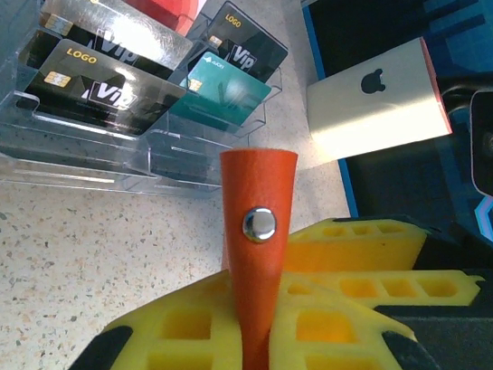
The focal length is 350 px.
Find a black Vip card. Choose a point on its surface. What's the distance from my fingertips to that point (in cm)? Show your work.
Where the fingertips would meet: at (256, 291), depth ≈ 9.3 cm
Black Vip card: at (81, 85), depth ≈ 19.8 cm
Forward = object depth - fingertip depth = 19.8 - 9.3 = 10.5 cm
Right of the fingertips ≈ -9.7 cm
Down from the fingertips ≈ -7.8 cm
Total distance = √(forward² + right² + down²) = √(10.5² + (-9.7)² + (-7.8)²) = 16.3 cm
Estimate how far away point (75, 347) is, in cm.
21.0
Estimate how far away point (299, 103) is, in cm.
60.2
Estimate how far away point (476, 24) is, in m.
0.63
